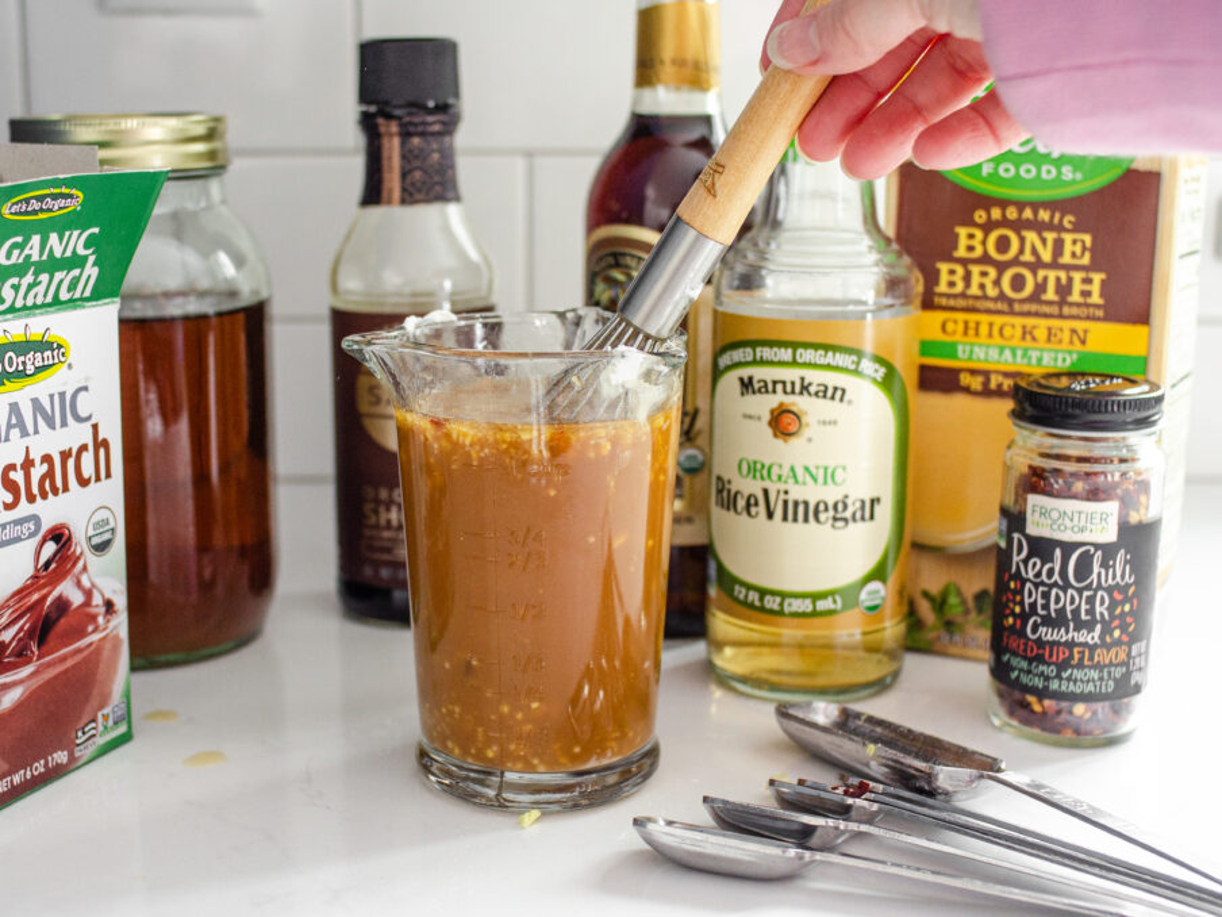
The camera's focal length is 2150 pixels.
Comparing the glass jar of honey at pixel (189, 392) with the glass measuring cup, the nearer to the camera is the glass measuring cup.
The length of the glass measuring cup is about 136 mm.
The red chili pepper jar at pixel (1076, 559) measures 47 mm across.
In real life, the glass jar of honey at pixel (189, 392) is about 175 mm long.
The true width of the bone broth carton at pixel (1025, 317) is 109 mm.
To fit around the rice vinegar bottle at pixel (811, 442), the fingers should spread 59 mm.
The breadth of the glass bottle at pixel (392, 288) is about 52 mm.
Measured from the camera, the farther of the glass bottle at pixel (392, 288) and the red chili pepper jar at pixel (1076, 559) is the glass bottle.
